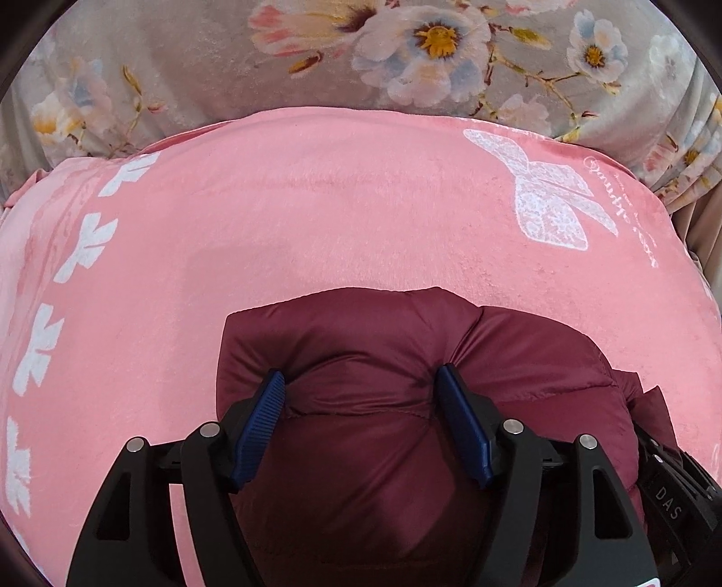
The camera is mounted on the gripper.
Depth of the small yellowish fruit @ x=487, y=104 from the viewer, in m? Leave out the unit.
No small yellowish fruit in view.
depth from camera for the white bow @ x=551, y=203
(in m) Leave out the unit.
0.272
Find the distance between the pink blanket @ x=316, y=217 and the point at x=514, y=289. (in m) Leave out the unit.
0.178
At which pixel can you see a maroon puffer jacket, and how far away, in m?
x=406, y=407, 0.104 m
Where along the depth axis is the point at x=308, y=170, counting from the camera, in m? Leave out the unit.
0.269
